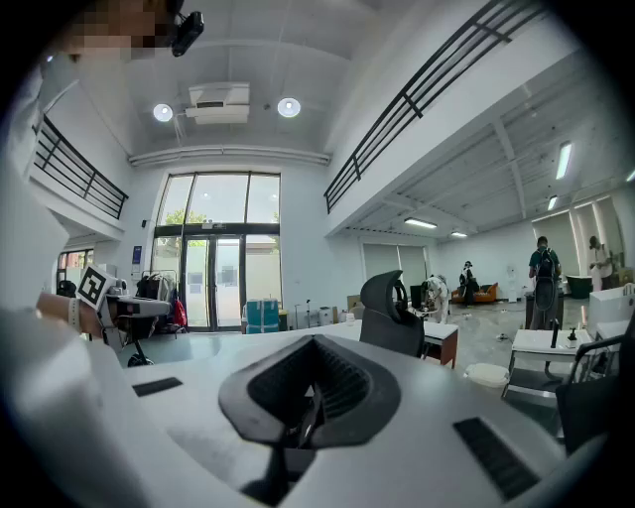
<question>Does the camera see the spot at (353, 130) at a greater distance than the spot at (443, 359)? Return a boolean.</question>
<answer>True</answer>
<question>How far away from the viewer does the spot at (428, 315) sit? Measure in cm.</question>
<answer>334 centimeters.</answer>
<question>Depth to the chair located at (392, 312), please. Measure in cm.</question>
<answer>38 centimeters.</answer>
